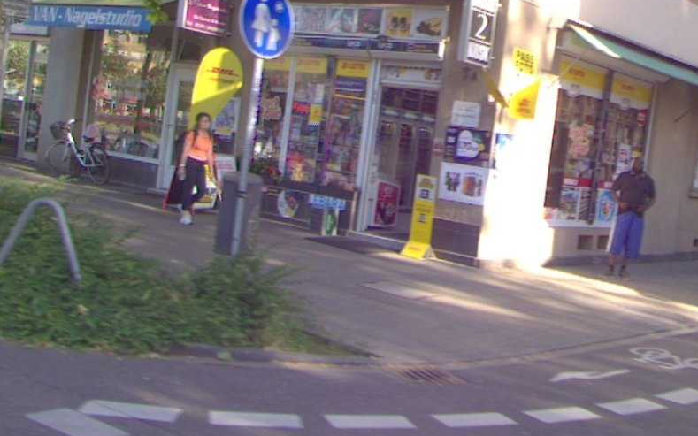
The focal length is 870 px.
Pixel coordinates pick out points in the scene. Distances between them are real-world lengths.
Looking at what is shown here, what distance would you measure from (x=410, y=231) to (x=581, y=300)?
4739 mm

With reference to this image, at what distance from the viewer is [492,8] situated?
11.6 m

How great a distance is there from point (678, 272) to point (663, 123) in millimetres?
2661

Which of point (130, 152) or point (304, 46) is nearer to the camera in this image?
point (304, 46)

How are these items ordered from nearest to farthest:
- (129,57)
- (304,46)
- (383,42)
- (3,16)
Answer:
(3,16) < (383,42) < (304,46) < (129,57)

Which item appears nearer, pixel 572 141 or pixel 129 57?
pixel 572 141

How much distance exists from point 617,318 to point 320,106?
6.40 meters

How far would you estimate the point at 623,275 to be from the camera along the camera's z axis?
12.9 meters

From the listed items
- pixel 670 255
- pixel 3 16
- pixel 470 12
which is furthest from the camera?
pixel 670 255

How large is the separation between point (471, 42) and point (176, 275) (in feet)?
17.4

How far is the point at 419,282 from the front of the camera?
10.5 m

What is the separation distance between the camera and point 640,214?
12.7m

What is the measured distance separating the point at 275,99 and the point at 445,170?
14.9ft

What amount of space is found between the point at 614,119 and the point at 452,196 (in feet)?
13.7

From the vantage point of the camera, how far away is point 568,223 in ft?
45.3

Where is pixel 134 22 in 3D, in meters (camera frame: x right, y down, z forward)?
(-3.51, -3.15, 15.15)

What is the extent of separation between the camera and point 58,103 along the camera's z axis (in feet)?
60.9

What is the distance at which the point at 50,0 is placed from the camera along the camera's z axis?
683 inches

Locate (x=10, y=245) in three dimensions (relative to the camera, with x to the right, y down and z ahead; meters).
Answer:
(-2.51, 0.19, 7.10)

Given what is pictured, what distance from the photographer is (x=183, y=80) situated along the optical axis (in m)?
16.5

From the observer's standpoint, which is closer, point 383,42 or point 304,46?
point 383,42

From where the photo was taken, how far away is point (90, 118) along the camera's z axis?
18516 millimetres

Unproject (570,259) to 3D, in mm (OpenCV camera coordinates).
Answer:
(3491, 644, 13478)
